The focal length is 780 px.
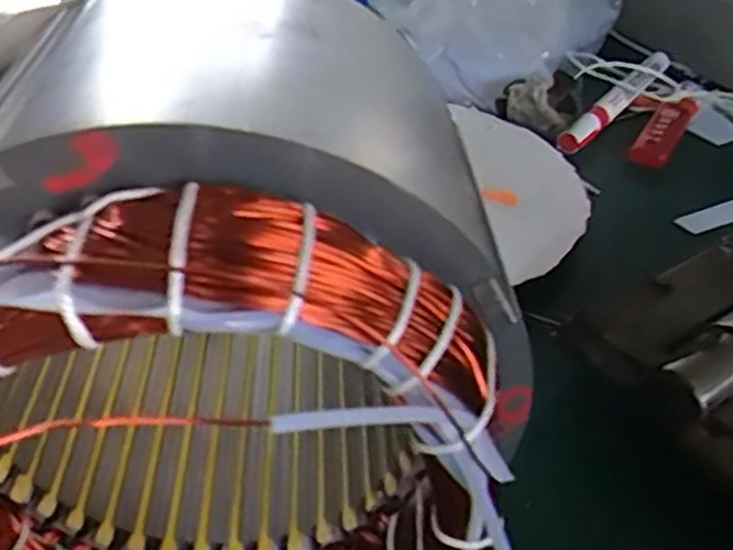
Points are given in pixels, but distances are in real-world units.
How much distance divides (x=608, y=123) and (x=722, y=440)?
26.8 centimetres

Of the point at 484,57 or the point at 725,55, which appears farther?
the point at 725,55

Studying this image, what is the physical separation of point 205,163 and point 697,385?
0.171 metres

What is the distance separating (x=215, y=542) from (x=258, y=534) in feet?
0.041

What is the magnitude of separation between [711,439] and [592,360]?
0.153ft

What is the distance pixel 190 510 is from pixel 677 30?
0.472m

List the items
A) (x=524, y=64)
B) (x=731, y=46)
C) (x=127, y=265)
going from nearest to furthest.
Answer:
(x=127, y=265), (x=524, y=64), (x=731, y=46)

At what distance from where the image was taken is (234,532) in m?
0.222

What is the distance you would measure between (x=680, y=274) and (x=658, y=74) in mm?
246

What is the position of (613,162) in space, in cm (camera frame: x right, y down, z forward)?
(14.2, -6.5, 44.9)

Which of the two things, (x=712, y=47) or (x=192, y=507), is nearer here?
(x=192, y=507)

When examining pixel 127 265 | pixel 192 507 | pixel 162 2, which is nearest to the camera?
pixel 127 265

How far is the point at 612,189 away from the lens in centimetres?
43.0

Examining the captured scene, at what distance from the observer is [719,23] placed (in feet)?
1.684

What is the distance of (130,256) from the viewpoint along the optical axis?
13.3 centimetres

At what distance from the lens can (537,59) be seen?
17.92 inches

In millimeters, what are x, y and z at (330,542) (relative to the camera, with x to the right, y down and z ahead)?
(-10, 74, 216)

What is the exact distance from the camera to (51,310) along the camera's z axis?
5.03 inches

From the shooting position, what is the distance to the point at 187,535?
221mm

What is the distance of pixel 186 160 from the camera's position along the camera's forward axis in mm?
154

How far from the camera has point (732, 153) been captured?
0.479 meters

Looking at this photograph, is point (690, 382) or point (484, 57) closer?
point (690, 382)

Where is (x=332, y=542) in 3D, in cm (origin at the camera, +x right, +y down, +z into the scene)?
(-0.9, 7.4, 21.6)
